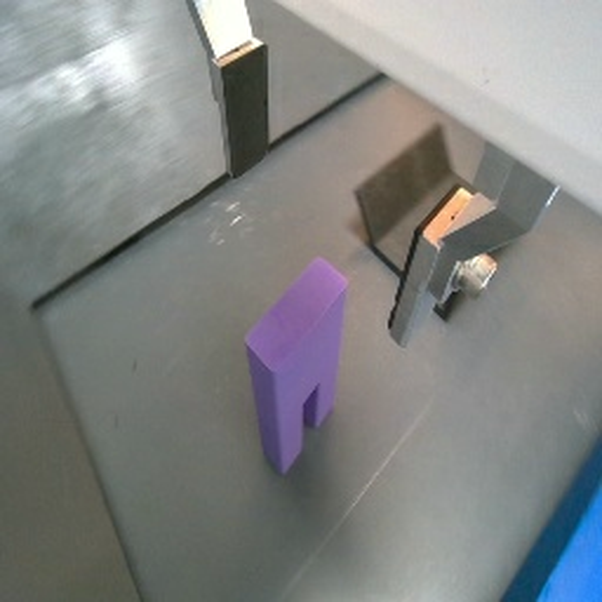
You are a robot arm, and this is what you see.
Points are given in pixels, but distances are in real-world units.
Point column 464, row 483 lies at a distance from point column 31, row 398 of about 0.28 m.
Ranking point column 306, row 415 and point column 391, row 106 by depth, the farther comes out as point column 391, row 106.
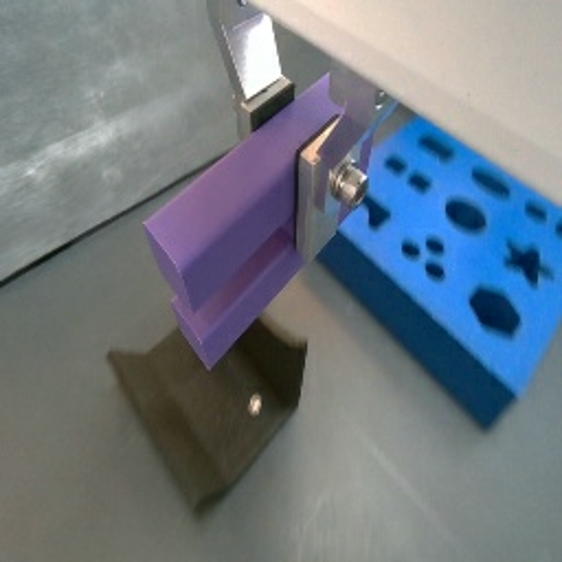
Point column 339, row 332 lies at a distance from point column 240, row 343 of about 0.10 m.
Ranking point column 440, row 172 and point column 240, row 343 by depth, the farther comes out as point column 440, row 172.
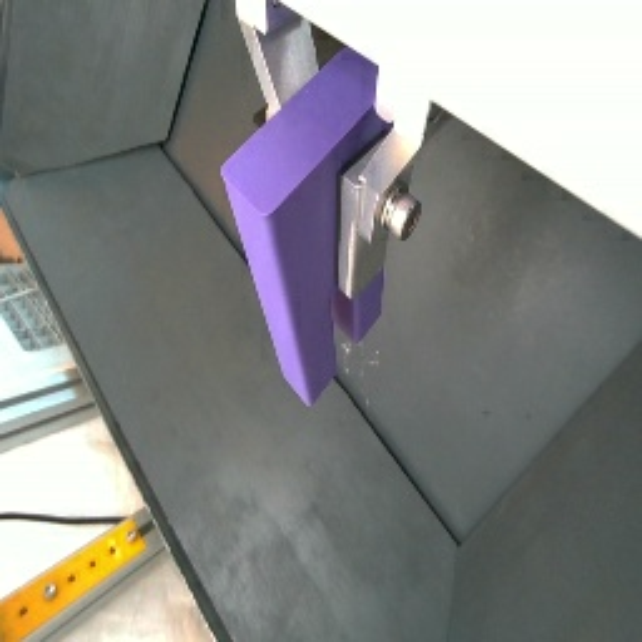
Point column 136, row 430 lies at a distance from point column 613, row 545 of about 0.42 m.
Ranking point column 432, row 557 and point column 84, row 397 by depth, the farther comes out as point column 84, row 397.
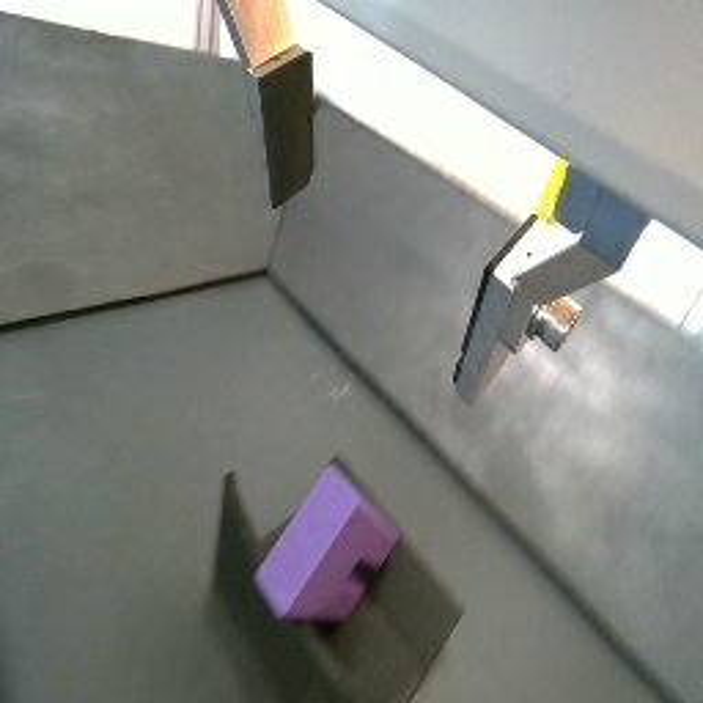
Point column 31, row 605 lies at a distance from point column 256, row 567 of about 0.13 m.
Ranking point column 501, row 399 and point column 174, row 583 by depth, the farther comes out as point column 501, row 399.
